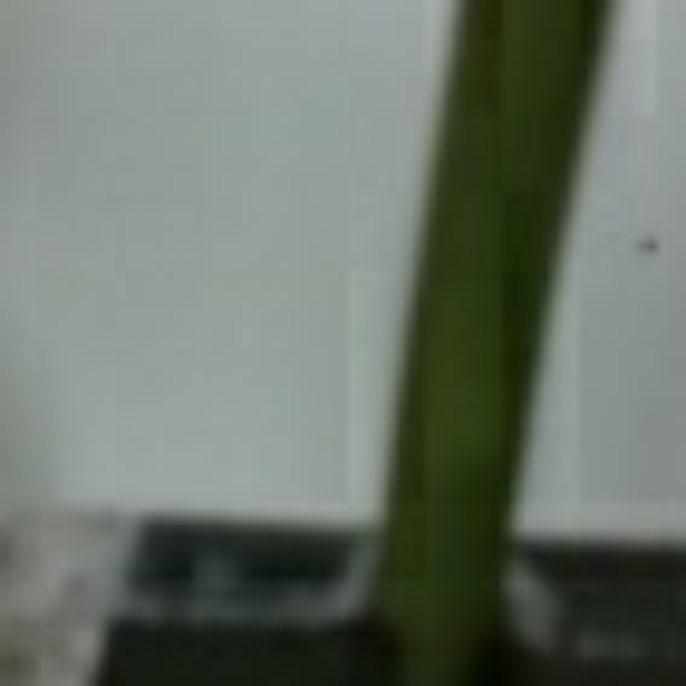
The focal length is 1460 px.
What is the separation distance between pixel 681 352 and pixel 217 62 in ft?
0.43

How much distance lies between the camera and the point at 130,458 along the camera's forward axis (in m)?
0.37

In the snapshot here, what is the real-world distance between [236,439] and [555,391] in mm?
81

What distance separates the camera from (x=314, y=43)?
341mm

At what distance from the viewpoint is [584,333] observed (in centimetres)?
36.0

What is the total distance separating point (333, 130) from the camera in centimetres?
34.7

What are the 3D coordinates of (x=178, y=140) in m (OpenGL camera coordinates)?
(-0.039, 0.048, -0.348)

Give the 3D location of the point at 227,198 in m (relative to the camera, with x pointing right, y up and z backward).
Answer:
(-0.028, 0.034, -0.352)

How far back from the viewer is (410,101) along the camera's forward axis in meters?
0.34

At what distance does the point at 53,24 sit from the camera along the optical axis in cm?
34.1

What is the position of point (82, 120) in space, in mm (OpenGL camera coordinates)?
(-61, 52, -348)

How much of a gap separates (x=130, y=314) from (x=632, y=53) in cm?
13.4

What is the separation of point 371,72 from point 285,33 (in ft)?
0.07

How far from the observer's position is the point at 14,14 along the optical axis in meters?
0.34

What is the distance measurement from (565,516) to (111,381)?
0.396 feet

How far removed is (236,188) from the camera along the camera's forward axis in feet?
1.15

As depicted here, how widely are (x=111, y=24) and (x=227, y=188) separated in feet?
0.15

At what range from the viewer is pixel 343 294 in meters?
0.36
